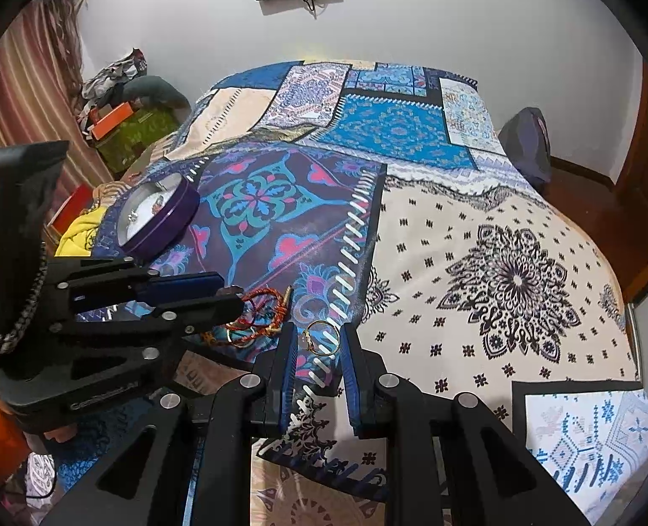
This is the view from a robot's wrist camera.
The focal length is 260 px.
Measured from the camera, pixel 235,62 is 1103 mm away.
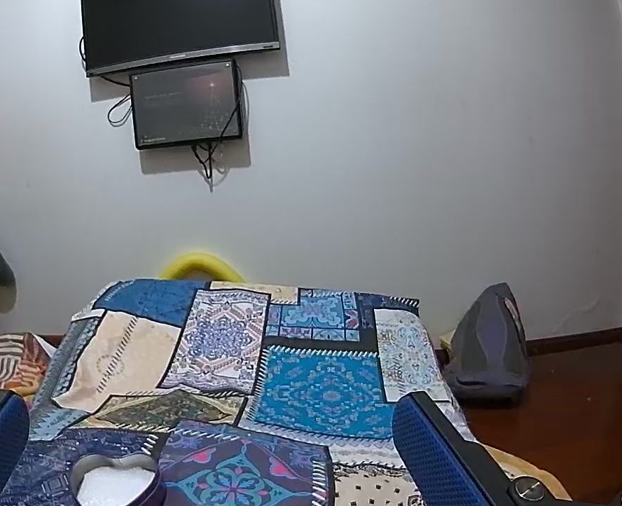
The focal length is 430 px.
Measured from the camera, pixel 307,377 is 767 mm away.
